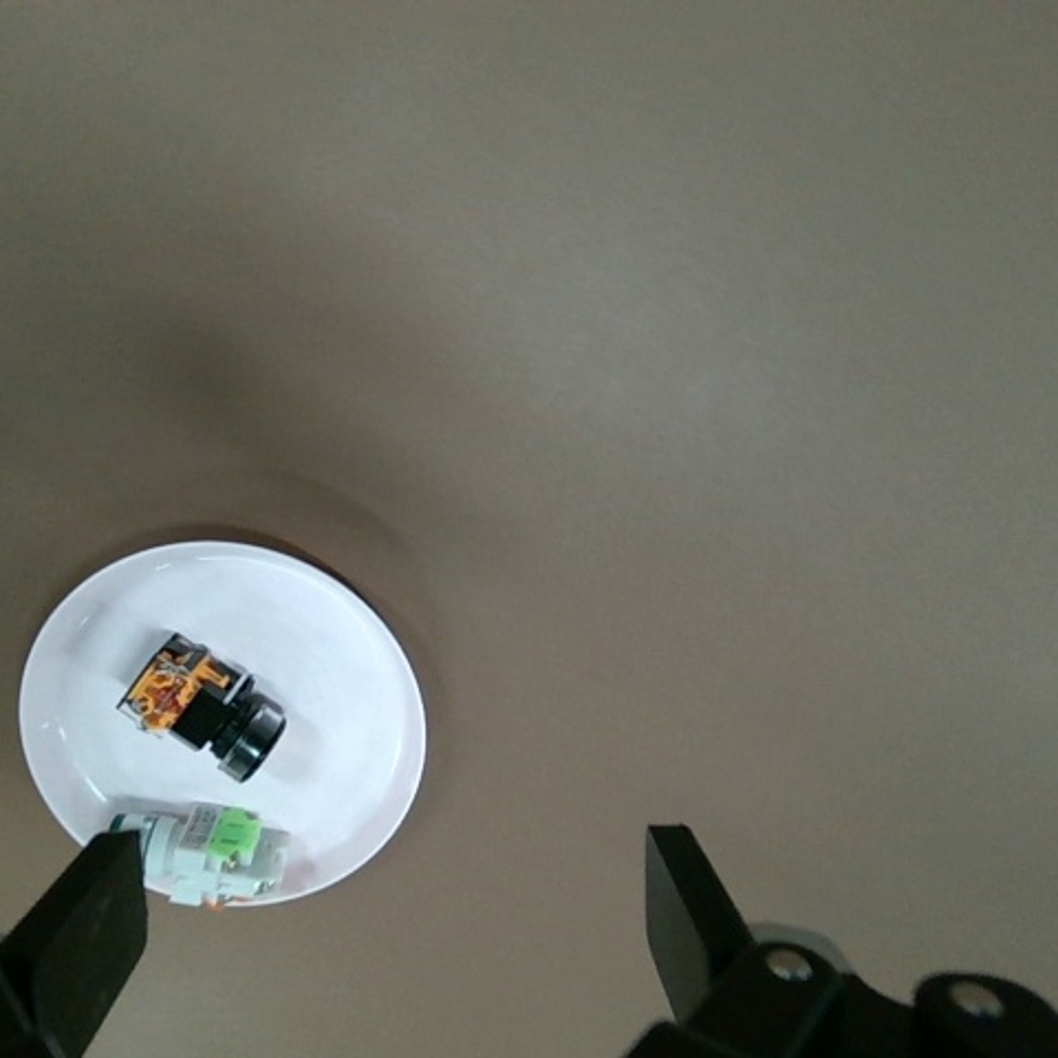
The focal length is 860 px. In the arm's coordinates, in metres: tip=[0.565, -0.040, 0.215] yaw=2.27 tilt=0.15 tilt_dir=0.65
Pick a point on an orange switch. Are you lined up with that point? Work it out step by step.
Orange switch: at (201, 702)
Going straight down, the gripper lands at: (424, 536)
Gap right in the picture: about -0.097 m
Gap up in the picture: about -0.064 m
Picture right, in the arm's axes = (cos(yaw), sin(yaw)) = (cos(2.27), sin(2.27)) = (-0.644, 0.765)
Picture up, in the arm's axes = (-sin(yaw), cos(yaw)) = (-0.765, -0.644)
Move = gap right * picture right + gap up * picture up = -0.097 * (-0.644, 0.765) + (-0.064) * (-0.765, -0.644) = (0.111, -0.033) m
New position = tip + move = (0.565, -0.040) + (0.111, -0.033) = (0.676, -0.073) m
Length of the move = sqrt(0.111^2 + (-0.033)^2) = 0.116 m
Lined up (within 0.02 m)? 0.116 >= 0.02, so no
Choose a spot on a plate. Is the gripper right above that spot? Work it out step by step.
Plate: at (340, 675)
Going straight down, the gripper lands at: (424, 536)
Gap right in the picture: about -0.040 m
Gap up in the picture: about -0.065 m
Picture right, in the arm's axes = (cos(yaw), sin(yaw)) = (cos(2.27), sin(2.27)) = (-0.644, 0.765)
Picture up, in the arm's axes = (-sin(yaw), cos(yaw)) = (-0.765, -0.644)
Move = gap right * picture right + gap up * picture up = -0.040 * (-0.644, 0.765) + (-0.065) * (-0.765, -0.644) = (0.075, 0.011) m
New position = tip + move = (0.565, -0.040) + (0.075, 0.011) = (0.640, -0.029) m
Length of the move = sqrt(0.075^2 + 0.011^2) = 0.076 m
Lined up (within 0.02 m)? 0.076 >= 0.02, so no
